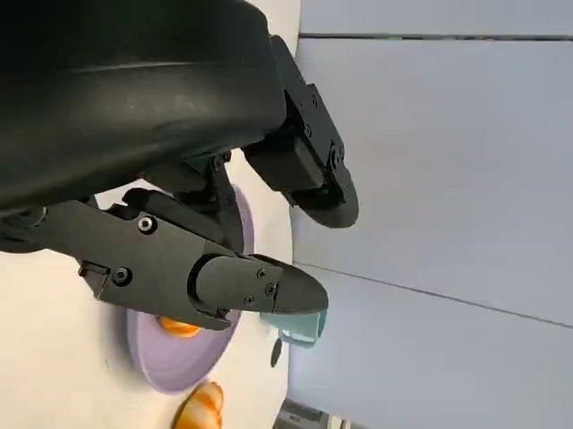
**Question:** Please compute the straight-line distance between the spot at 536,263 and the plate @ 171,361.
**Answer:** about 0.513 m

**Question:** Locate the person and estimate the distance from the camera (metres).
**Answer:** This image doesn't seem to have a person in it.

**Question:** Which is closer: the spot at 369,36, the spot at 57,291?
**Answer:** the spot at 57,291

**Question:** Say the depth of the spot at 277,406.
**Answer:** about 0.757 m

